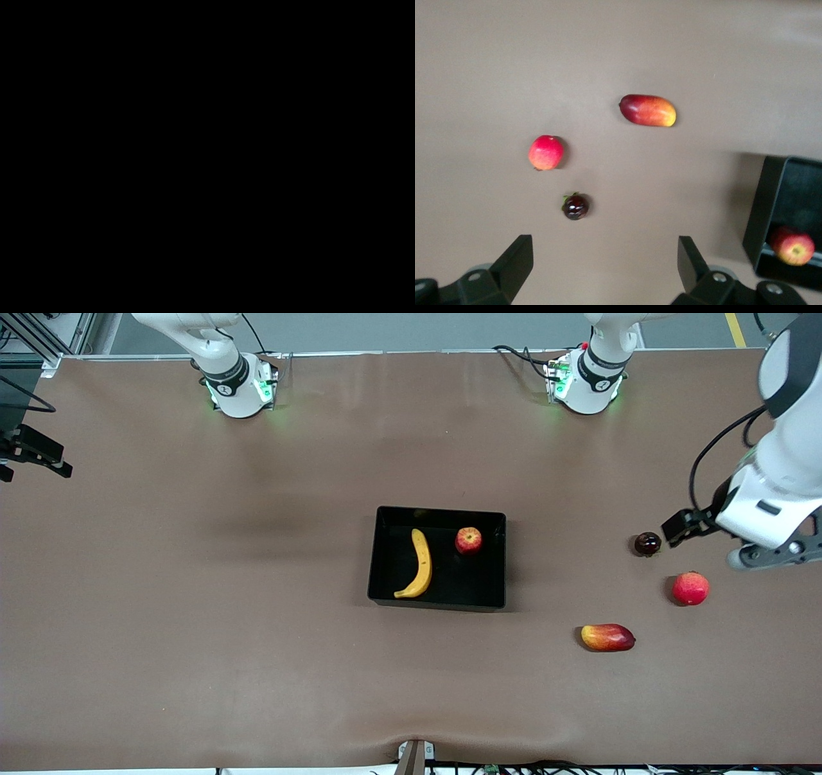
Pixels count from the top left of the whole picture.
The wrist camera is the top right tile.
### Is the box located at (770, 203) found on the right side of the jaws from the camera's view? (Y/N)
Y.

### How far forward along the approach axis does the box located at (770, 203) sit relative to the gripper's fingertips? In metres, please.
Looks like 0.291 metres.

